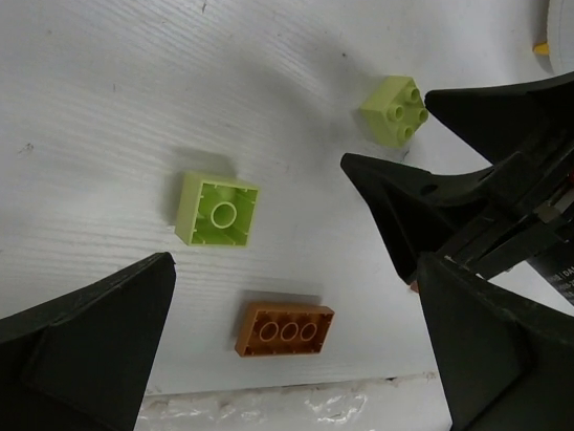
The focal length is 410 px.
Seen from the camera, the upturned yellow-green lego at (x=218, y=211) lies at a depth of 20 centimeters.
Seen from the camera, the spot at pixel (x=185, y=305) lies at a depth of 22 centimeters.
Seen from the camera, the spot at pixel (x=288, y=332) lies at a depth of 26 centimeters.
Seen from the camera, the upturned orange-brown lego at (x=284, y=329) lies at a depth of 25 centimeters.
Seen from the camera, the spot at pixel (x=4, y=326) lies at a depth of 9 centimeters.
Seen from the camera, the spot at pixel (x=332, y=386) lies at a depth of 32 centimeters.
